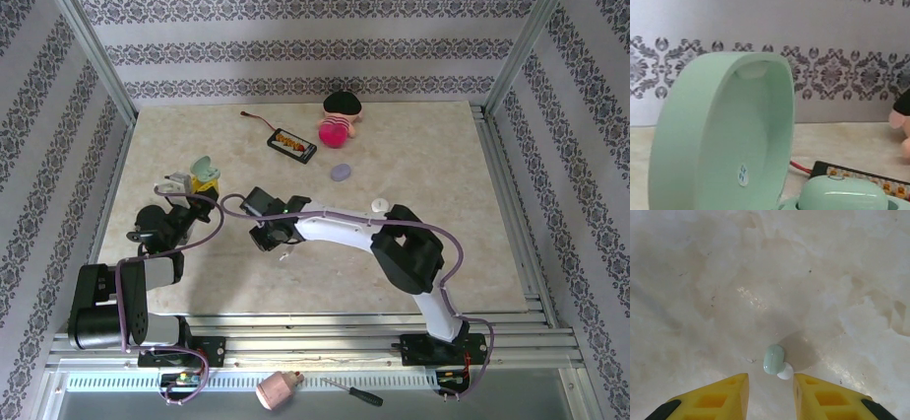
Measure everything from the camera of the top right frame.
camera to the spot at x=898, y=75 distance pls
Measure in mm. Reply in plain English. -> The z-distance from the camera to the spot at x=898, y=75 is 596 millimeters.
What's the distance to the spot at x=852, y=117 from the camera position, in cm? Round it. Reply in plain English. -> The z-distance from the camera to the spot at x=852, y=117 is 60 centimeters.
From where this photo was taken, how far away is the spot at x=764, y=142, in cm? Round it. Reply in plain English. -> The spot at x=764, y=142 lies at roughly 11 centimeters from the camera.
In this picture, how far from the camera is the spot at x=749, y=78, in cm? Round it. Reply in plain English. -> Measured from the camera, the spot at x=749, y=78 is 10 centimeters away.
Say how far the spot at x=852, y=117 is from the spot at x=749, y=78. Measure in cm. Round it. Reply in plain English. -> The spot at x=852, y=117 and the spot at x=749, y=78 are 52 centimeters apart.
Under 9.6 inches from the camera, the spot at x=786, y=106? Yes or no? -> yes
